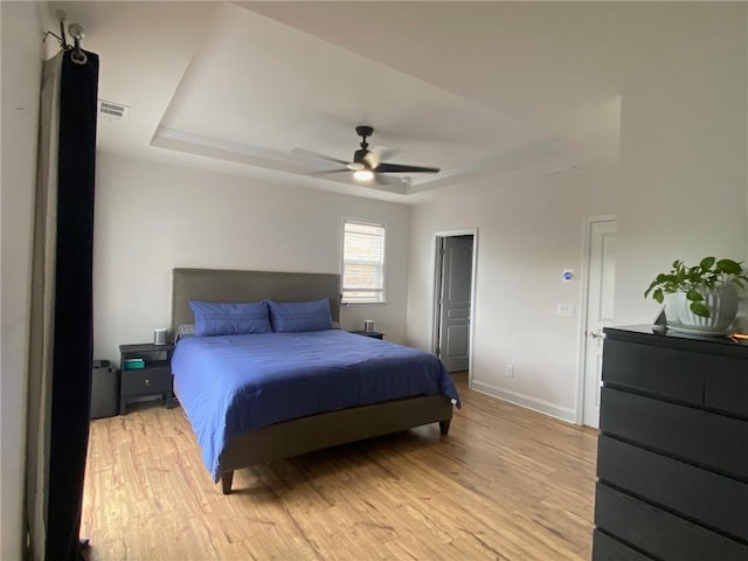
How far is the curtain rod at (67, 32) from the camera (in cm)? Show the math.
Edges: (45, 30), (86, 63)
Physical size: about 23.1 cm
Size in pixels = sqrt((86 - 45)^2 + (63 - 30)^2) = 53 px
Focal length: about 410 px
Depth = focal length * physical size / size in pixels = 410 * 23.1 / 53 = 178.7 cm
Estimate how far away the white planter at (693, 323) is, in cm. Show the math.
Edges: (664, 312), (738, 308)
Physical size: about 29.8 cm
Size in pixels = sqrt((738 - 664)^2 + (312 - 308)^2) = 74 px
Depth = focal length * physical size / size in pixels = 410 * 29.8 / 74 = 165.1 cm
